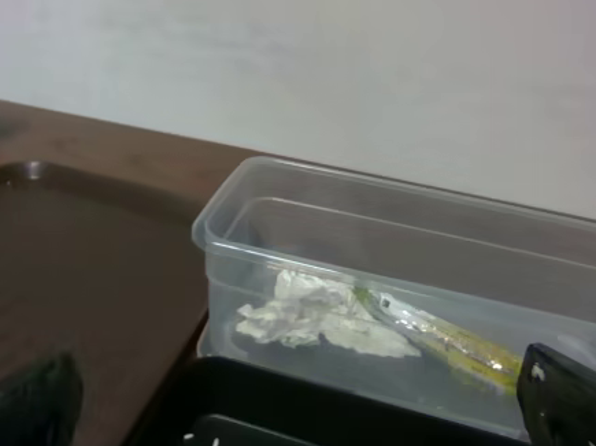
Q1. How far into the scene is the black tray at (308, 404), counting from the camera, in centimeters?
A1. Its depth is about 25.3 centimeters.

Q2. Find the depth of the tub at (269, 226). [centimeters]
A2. I'd estimate 35.7 centimeters.

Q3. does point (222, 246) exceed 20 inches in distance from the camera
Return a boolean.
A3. false

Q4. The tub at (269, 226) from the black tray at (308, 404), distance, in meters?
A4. Close to 0.148 meters.

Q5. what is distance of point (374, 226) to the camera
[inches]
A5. I'd estimate 14.1 inches.

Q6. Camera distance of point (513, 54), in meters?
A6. Looks like 0.506 meters.

